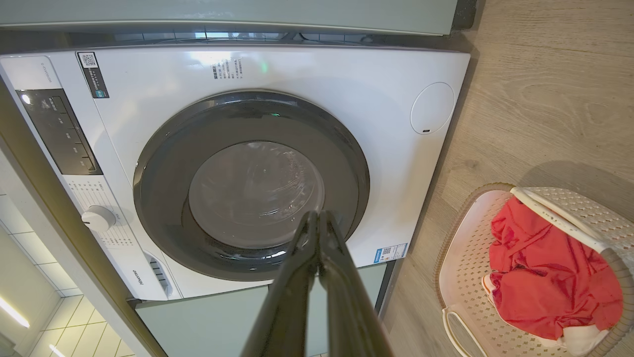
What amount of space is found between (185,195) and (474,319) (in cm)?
60.3

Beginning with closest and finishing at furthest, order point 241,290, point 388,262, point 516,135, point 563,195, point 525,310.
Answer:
1. point 563,195
2. point 525,310
3. point 516,135
4. point 241,290
5. point 388,262

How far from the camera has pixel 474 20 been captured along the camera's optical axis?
1.672ft

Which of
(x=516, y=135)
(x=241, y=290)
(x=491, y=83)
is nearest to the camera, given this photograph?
(x=516, y=135)

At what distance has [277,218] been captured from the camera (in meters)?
0.62

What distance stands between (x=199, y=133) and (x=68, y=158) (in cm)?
25.0

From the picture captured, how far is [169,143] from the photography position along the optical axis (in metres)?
0.42

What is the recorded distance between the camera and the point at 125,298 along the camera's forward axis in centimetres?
61.5

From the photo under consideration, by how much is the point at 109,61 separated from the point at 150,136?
129 millimetres

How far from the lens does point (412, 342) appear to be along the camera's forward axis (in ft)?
2.84

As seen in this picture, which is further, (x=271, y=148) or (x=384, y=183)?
(x=384, y=183)

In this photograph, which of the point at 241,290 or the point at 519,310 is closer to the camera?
the point at 519,310

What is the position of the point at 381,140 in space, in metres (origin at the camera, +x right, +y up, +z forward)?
(0.149, 0.082, 0.548)

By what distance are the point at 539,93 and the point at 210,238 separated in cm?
71.8

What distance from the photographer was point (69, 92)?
14.95 inches

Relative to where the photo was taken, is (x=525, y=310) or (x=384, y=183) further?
(x=384, y=183)

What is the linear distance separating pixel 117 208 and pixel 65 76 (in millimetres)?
254

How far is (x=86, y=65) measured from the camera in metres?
0.37

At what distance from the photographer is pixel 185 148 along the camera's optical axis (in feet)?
1.42

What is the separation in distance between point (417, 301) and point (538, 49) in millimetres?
764

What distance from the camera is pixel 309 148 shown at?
0.49 metres

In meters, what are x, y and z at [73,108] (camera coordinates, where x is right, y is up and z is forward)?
(-0.400, 0.114, 0.391)

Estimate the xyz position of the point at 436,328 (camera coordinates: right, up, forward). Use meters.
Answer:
(0.370, -0.462, 0.728)
